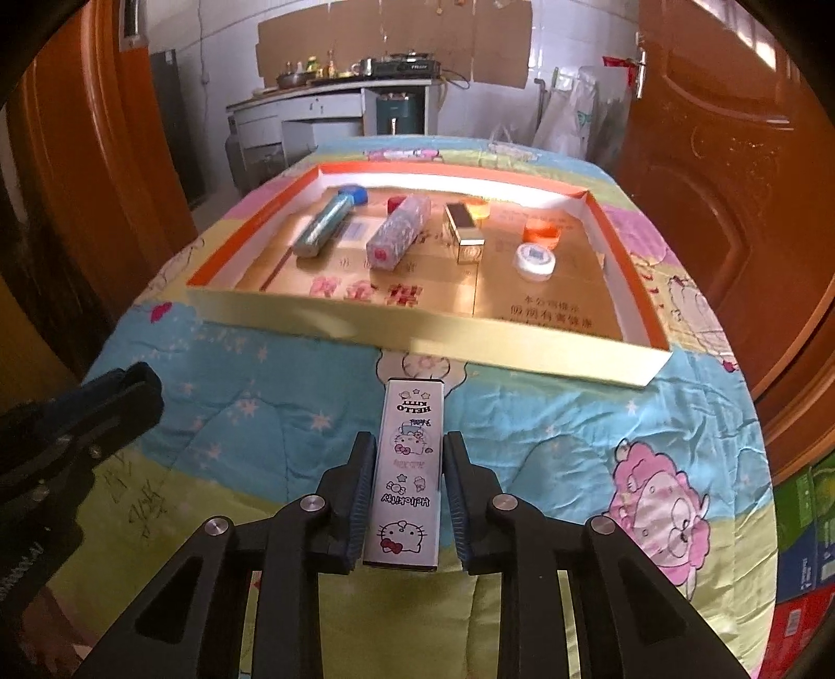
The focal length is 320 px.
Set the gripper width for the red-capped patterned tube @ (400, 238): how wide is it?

about 1.1 inches

